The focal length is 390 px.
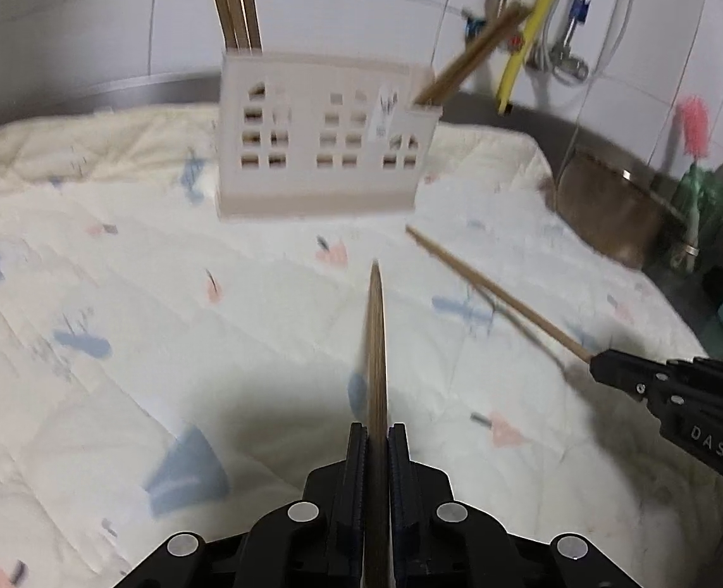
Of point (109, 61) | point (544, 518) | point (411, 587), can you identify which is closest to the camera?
point (411, 587)

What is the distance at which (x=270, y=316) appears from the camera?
0.235 meters

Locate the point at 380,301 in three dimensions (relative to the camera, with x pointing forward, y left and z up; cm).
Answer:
(25.1, -1.2, -0.5)

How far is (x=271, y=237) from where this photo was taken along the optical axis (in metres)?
0.304

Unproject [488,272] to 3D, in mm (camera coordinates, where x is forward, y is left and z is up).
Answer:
(317, -107, 20)

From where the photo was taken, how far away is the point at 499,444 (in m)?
0.186

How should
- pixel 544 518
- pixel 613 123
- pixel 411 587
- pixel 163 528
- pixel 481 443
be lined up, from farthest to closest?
pixel 613 123
pixel 481 443
pixel 544 518
pixel 163 528
pixel 411 587

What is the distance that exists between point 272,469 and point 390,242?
213mm

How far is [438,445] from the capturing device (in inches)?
7.15

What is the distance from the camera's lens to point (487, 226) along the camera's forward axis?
0.389 m

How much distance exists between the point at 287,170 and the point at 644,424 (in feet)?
1.098

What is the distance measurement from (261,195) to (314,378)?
0.177 m

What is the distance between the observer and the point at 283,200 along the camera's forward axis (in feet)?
1.055

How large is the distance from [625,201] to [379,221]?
27.6cm

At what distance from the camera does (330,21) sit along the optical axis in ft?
1.163

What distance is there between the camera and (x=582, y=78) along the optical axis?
0.419 m

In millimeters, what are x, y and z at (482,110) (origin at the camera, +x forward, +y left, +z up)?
(477, -162, 256)

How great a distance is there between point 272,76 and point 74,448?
26.6 centimetres

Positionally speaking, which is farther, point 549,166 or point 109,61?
point 549,166

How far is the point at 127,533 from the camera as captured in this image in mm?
119

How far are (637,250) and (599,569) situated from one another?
447 mm

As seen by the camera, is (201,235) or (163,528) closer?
(163,528)
